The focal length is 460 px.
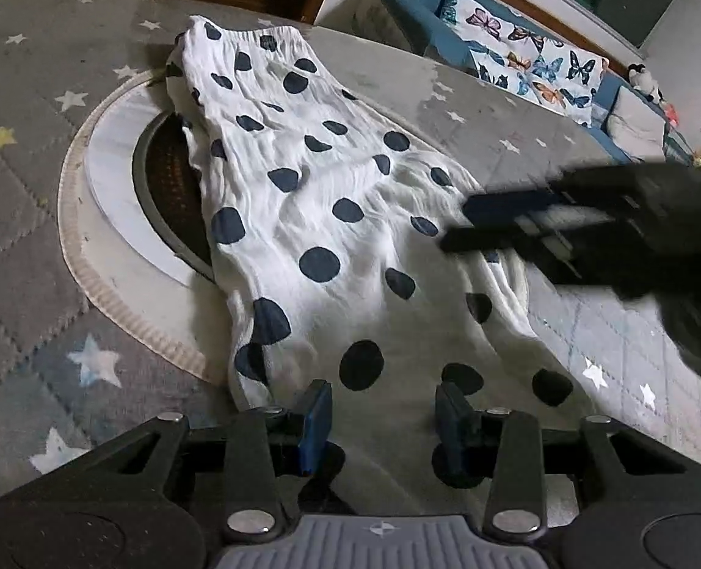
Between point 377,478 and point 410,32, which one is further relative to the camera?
point 410,32

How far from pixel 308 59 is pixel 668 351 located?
0.42 meters

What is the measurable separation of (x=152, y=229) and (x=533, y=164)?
420mm

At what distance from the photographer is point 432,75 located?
1.825 feet

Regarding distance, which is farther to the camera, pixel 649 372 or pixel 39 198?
pixel 649 372

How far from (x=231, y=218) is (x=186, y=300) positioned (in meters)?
0.05

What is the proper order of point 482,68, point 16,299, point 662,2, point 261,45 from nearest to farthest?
1. point 16,299
2. point 261,45
3. point 482,68
4. point 662,2

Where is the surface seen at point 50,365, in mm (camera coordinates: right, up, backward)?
(-116, -31, -146)

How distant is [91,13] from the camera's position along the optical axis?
0.35m

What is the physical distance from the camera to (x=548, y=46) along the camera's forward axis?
2036mm

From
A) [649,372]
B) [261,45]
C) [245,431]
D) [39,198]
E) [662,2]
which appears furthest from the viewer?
[662,2]

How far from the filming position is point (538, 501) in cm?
6.3

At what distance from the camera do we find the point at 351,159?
12.26 inches

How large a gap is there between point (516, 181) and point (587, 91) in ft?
7.95

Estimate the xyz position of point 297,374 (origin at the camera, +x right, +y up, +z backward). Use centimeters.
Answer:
(-2.2, -3.6, -18.2)

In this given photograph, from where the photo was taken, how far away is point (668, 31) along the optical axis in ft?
8.76

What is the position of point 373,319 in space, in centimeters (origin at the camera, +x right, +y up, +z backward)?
(1.1, -1.7, -21.8)

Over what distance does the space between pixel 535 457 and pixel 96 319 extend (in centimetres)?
16.7

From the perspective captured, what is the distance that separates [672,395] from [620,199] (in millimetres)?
191

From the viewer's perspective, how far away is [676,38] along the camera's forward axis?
261.2 cm

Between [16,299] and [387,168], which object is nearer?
[16,299]

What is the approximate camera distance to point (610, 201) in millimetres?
220

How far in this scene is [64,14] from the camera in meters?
0.33
